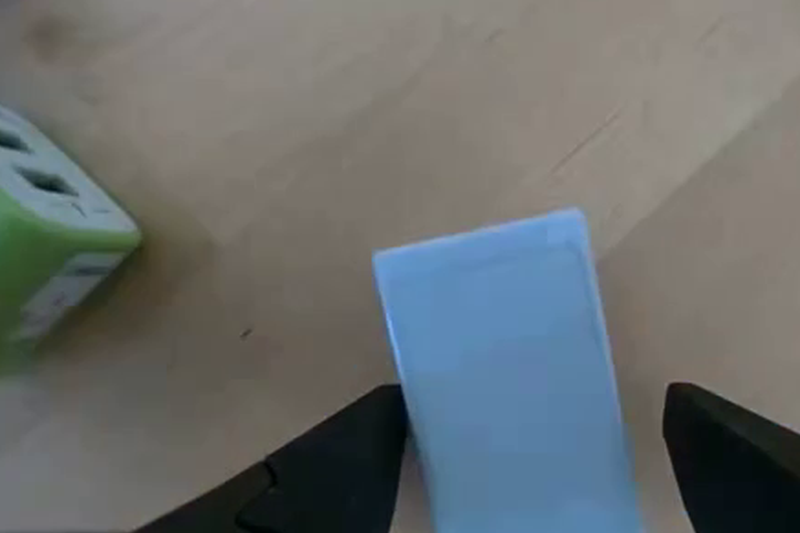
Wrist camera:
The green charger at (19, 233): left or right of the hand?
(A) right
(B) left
(B) left
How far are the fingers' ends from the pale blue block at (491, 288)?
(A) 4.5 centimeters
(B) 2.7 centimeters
(B) 2.7 centimeters
